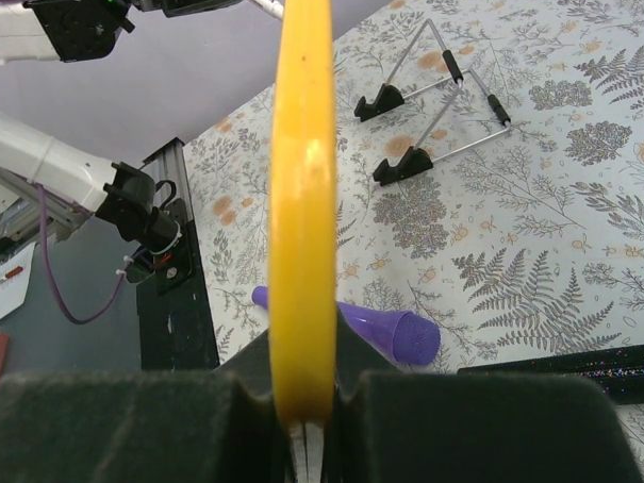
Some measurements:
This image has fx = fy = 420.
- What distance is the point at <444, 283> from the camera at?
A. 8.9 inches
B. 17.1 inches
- B. 17.1 inches
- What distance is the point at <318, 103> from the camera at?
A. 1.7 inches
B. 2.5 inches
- B. 2.5 inches
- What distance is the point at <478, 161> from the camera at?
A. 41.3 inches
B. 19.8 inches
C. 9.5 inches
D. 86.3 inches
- B. 19.8 inches
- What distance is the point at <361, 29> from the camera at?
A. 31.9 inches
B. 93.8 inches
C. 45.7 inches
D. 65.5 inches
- A. 31.9 inches
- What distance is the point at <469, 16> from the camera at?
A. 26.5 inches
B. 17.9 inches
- A. 26.5 inches
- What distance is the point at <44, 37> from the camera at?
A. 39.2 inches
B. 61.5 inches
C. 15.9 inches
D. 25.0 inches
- C. 15.9 inches
